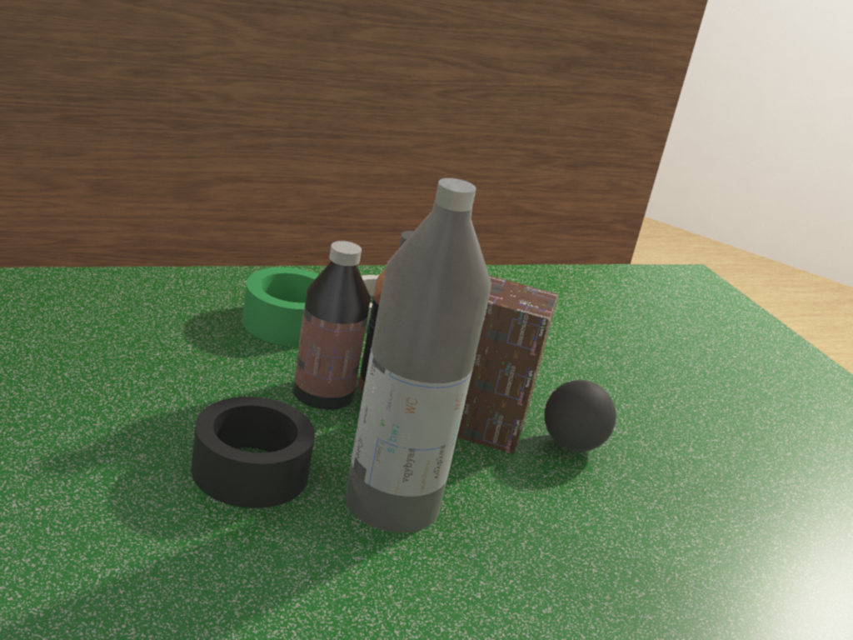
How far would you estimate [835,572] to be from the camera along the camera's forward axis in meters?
0.98

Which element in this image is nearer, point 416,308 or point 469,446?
point 416,308

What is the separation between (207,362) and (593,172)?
0.84 m

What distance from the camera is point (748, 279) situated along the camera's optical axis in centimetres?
395.0

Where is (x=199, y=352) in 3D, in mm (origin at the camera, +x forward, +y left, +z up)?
(1131, 247, -35)

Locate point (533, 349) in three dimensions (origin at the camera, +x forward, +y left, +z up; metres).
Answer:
(1.010, -0.104, -0.029)

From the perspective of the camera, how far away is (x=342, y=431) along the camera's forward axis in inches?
41.12

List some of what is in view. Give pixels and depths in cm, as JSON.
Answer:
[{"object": "ball", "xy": [580, 416], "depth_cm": 104.5}]

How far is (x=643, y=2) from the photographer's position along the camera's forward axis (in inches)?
62.98

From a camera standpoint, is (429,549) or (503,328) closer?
(429,549)

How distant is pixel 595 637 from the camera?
2.769ft

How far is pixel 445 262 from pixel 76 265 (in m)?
0.82

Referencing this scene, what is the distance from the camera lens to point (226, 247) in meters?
1.53

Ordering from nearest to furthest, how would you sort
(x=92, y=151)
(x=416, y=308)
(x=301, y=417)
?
(x=416, y=308)
(x=301, y=417)
(x=92, y=151)

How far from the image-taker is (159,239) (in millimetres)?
1485

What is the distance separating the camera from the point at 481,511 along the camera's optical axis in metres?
0.97

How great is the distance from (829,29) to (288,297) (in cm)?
322.9

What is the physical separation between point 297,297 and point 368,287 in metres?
0.11
